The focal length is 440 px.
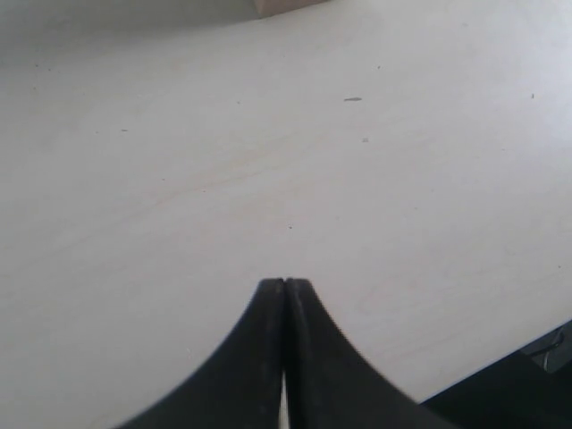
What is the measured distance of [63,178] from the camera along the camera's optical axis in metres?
0.287

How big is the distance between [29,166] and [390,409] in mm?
289

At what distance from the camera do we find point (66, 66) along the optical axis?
298 millimetres

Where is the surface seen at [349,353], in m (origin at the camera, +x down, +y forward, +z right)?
(0.029, 0.081, 0.012)

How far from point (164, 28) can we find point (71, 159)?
4.38 inches

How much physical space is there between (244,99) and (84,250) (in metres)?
0.147

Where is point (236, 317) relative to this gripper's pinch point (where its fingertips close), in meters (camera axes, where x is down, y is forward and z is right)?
(0.050, 0.173, -0.034)

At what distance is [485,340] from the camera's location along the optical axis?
0.319 meters

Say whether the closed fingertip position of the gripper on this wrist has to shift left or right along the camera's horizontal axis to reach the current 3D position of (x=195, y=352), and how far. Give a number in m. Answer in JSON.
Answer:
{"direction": "left", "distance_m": 0.059}

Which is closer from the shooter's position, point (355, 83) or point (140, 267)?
point (140, 267)

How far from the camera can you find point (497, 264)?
0.329 meters

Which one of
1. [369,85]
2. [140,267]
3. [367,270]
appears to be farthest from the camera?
[369,85]

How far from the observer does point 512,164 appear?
34.3cm

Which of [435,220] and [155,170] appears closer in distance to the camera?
[155,170]

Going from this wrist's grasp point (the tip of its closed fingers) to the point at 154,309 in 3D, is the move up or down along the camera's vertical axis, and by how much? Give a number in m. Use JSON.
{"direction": "down", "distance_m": 0.042}

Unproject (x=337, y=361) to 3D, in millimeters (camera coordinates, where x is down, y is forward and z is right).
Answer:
(29, 77, 9)

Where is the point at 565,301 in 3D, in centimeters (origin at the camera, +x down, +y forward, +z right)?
(8.0, 33.4, 21.1)

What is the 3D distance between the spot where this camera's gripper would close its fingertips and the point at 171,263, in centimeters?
18.8

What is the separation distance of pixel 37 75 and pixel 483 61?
326mm

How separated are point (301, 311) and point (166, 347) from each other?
0.216 metres

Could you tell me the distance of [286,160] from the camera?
0.314 meters

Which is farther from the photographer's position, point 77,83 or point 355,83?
point 355,83

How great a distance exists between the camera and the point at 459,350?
12.40 inches

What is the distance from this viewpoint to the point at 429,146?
1.094 feet

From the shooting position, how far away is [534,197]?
342mm

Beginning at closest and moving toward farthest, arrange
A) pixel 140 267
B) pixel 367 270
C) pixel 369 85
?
1. pixel 140 267
2. pixel 367 270
3. pixel 369 85

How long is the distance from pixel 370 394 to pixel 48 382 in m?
0.270
